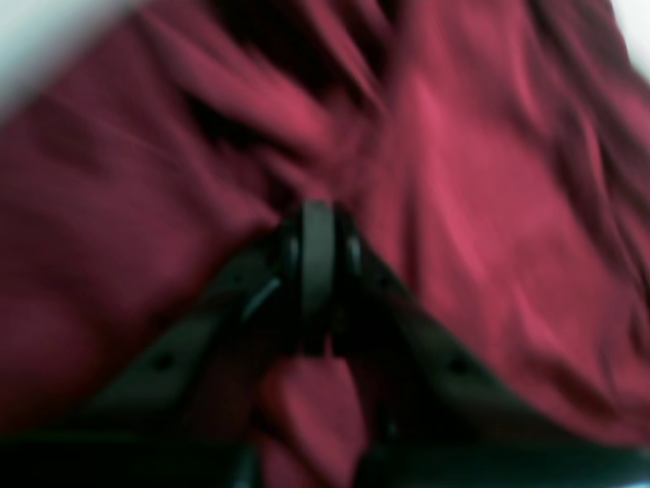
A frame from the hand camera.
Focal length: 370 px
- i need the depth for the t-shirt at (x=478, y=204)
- I'd say 16.8cm.
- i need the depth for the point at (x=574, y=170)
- I'd say 19.4cm.
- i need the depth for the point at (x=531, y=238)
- I'd say 18.0cm.
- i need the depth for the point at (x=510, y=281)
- I'd say 16.7cm.
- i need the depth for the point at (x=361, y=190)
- I'd say 14.1cm.
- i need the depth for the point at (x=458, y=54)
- I'd say 16.3cm.
